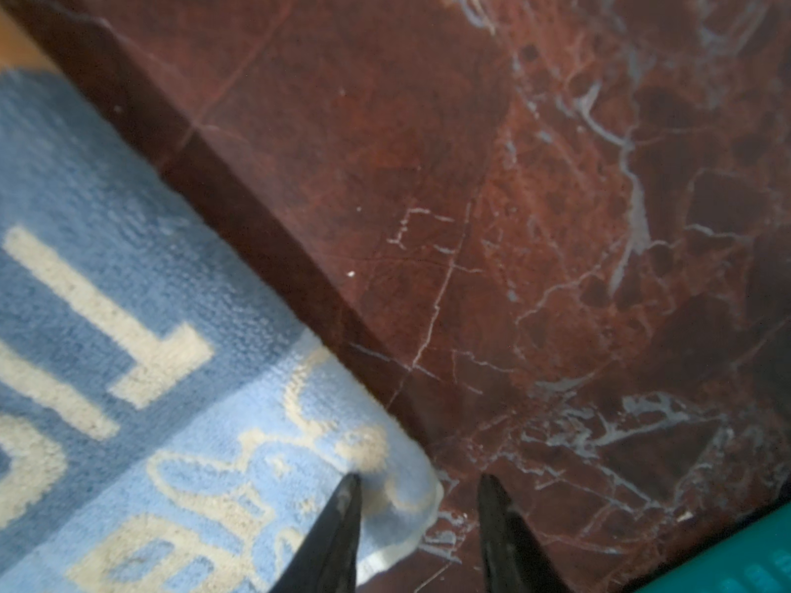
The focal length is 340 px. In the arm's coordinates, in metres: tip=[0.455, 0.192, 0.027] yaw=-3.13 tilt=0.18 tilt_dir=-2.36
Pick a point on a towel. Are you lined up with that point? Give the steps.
Towel: pixel (165, 425)
Spot straight below the gripper: (408, 468)
Gap right in the image ≈ -0.064 m
Gap up in the image ≈ 0.021 m
Image right, in the arm's axes = (cos(yaw), sin(yaw)) = (cos(-3.13), sin(-3.13)) = (-1.000, -0.012)
Image up, in the arm's axes = (-sin(yaw), cos(yaw)) = (0.012, -1.000)
Move = gap right × image right + gap up × image up = -0.064 × (-1.000, -0.012) + 0.021 × (0.012, -1.000) = (0.064, -0.020) m
New position = tip + move = (0.455, 0.192) + (0.064, -0.020) = (0.519, 0.172) m
Length of the move = √(0.064² + (-0.020)²) = 0.067 m
Lined up (within 0.02 m)? 0.067 ≥ 0.02, so no
